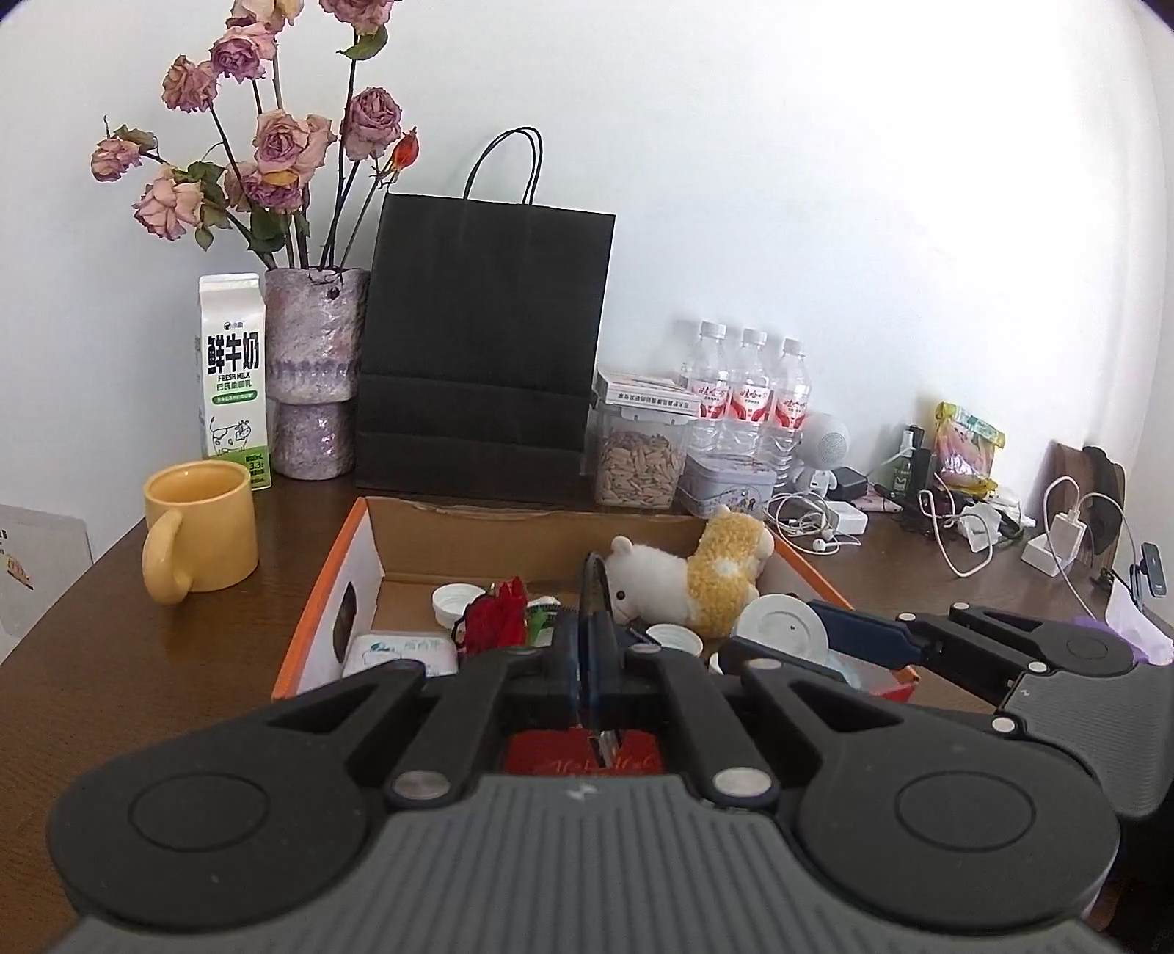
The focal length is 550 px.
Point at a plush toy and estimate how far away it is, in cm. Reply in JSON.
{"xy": [703, 591], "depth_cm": 37.7}
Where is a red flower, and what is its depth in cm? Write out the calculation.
Position in the image: (495, 617)
Edge pixels: (465, 621), (525, 609)
Size in the image = √((525 − 465)² + (621 − 609)²) = 61 px
Actual size ≈ 3.2 cm
Distance from the camera = focal length × actual size ÷ size in the image = 550 × 3.2 ÷ 61 = 28.9 cm
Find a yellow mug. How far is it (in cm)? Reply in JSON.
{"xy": [202, 538], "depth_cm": 32.9}
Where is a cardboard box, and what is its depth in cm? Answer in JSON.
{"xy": [393, 551], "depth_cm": 40.5}
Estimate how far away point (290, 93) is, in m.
0.49
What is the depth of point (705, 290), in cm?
67.6
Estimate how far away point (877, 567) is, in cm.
57.0
